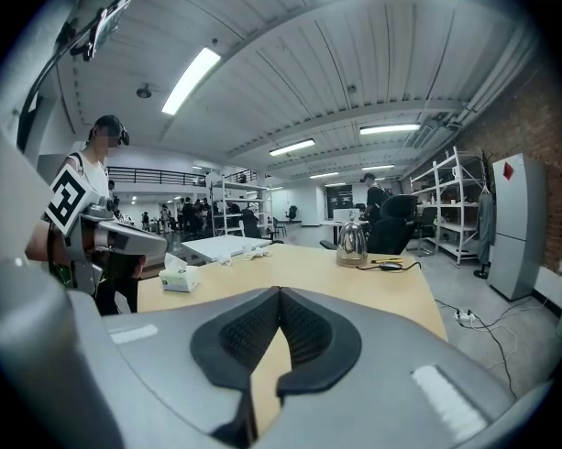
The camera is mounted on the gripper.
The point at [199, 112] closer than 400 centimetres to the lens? Yes
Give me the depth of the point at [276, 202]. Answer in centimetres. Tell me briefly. From where the picture was taken, the point at [276, 202] is about 553 centimetres away.
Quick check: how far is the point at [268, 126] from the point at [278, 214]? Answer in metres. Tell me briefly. The point at [278, 214] lies at a distance from the point at [268, 126] of about 3.44 metres.
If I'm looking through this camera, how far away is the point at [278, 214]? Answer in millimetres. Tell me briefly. The camera is separated from the point at [278, 214] by 5577 millimetres.
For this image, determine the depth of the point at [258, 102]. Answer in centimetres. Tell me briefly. The point at [258, 102] is at a depth of 182 centimetres.
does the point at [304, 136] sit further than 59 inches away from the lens Yes
